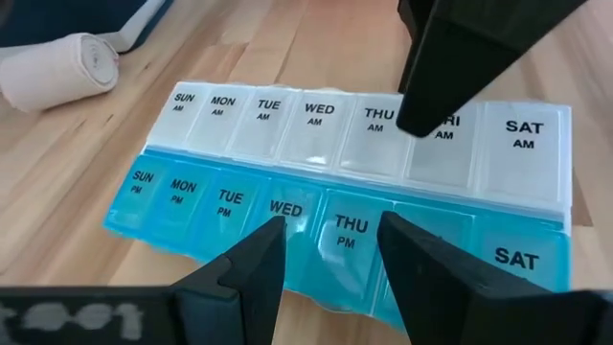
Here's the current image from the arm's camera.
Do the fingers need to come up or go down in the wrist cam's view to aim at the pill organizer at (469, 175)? up
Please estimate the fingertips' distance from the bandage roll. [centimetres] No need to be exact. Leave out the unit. 25
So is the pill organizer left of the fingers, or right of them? right
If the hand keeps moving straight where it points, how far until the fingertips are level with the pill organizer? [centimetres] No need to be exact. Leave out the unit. 1
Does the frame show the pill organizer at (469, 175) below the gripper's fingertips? no
